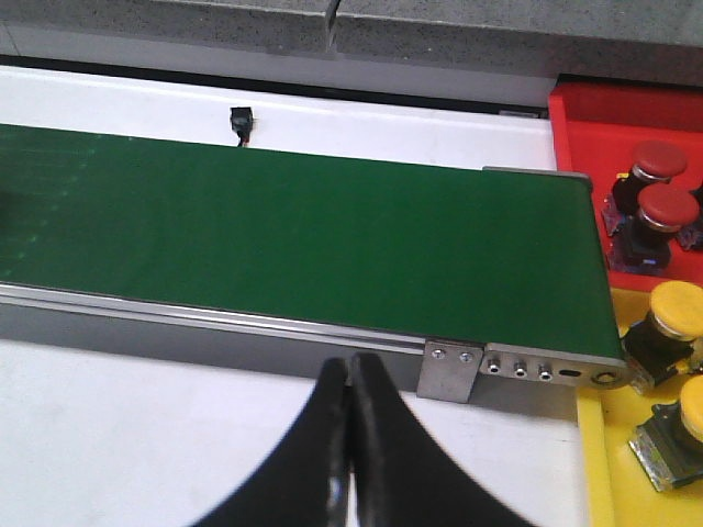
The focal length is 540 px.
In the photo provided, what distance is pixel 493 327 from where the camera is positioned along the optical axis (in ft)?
1.029

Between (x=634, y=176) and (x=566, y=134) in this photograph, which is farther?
(x=566, y=134)

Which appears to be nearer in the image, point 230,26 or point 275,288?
point 275,288

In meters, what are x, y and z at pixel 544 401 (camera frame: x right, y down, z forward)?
(0.129, 0.099, 0.358)

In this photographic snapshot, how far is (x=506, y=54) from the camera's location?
50.0 cm

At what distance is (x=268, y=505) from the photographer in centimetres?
6.4

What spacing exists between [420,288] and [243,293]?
109 millimetres

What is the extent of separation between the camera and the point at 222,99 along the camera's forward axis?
0.576 meters

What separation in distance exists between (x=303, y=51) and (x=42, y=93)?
11.40 inches

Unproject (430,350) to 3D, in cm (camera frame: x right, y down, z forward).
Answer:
(4.8, 5.8, 31.6)

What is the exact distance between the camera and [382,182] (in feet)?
1.293

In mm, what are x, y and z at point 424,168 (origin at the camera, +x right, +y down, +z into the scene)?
(57, -61, 403)

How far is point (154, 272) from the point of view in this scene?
0.341 m

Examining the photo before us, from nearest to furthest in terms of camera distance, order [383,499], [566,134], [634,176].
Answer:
[383,499]
[634,176]
[566,134]

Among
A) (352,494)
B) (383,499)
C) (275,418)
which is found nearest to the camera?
(383,499)

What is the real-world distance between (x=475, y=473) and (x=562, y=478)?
5.2cm

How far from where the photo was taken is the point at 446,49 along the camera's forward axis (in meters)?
0.506

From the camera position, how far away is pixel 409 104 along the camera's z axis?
0.571 m

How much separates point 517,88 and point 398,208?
24.7cm

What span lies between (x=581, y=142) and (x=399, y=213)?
0.836 ft

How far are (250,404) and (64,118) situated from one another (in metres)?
0.382

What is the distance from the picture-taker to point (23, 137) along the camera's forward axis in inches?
16.92
